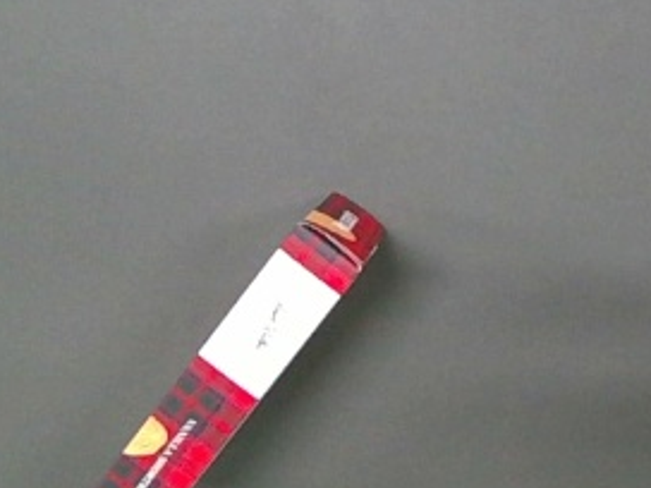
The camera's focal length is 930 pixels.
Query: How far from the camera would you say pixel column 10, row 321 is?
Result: 60.4 cm
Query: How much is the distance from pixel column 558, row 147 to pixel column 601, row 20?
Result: 7.7 cm
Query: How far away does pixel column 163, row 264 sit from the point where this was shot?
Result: 58.2 cm
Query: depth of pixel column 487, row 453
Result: 57.2 cm
